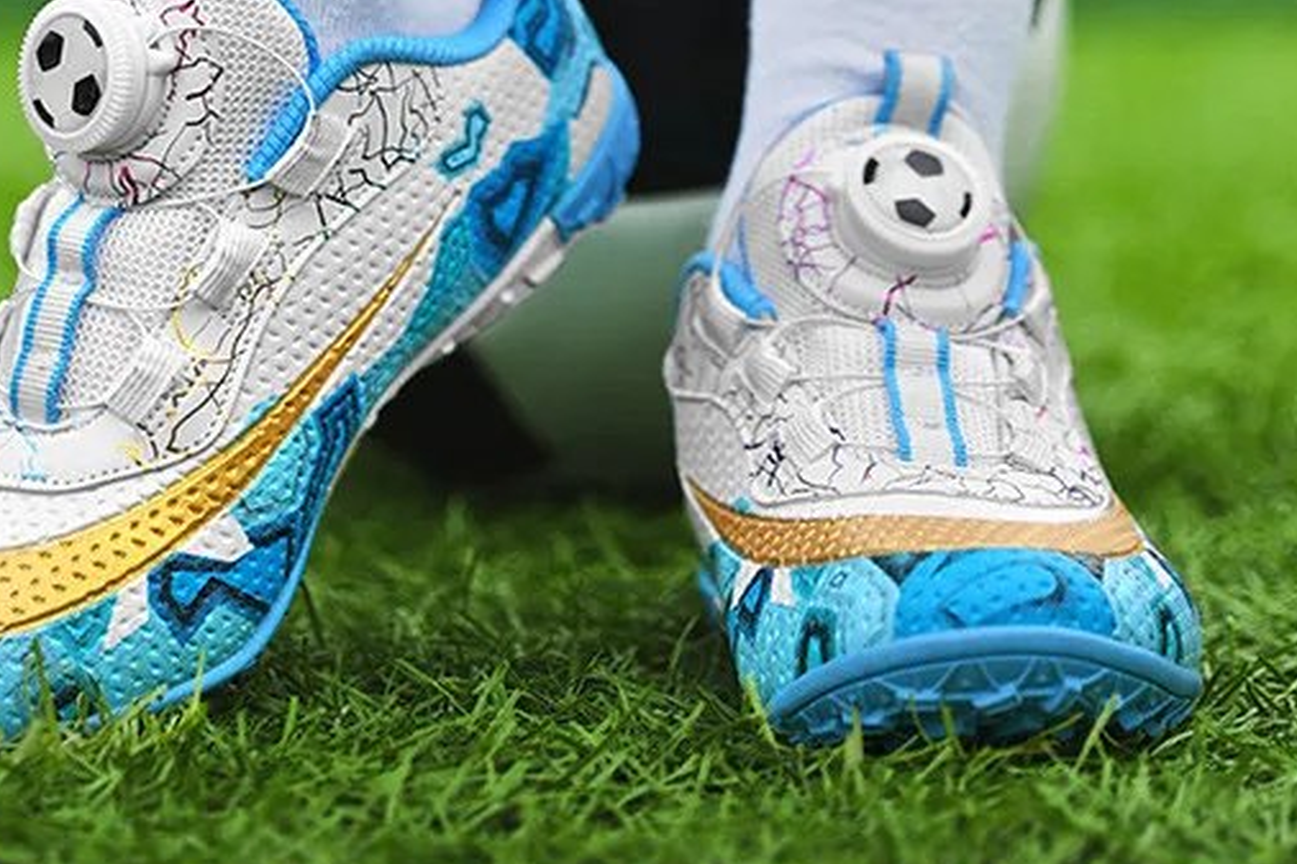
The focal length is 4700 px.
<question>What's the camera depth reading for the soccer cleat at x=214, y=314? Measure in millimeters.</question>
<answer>864 mm.</answer>
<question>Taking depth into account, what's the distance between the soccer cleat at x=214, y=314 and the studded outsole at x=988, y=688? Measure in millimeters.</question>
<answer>156 mm.</answer>
